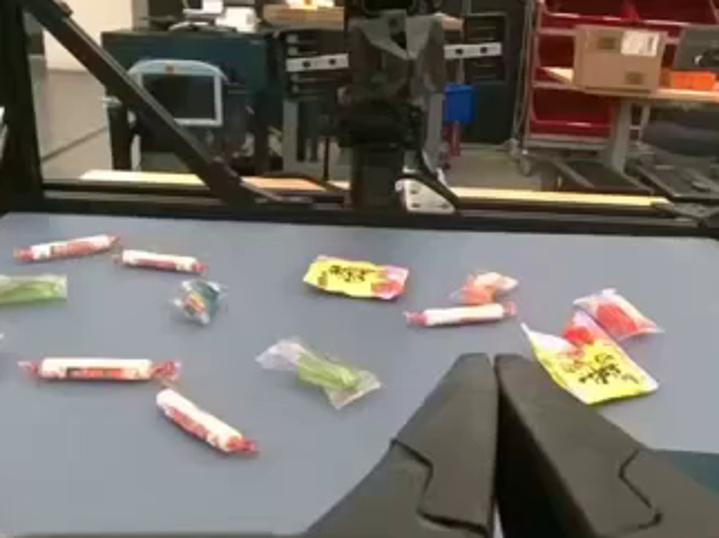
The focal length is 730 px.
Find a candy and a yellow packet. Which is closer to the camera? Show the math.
Candy: pixel (193, 420), depth ≈ 39.3 cm
Yellow packet: pixel (351, 277), depth ≈ 60.4 cm
Comparison: 39.3 < 60.4
Answer: candy
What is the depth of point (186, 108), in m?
2.60
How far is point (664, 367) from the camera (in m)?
0.50
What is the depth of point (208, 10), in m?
2.64
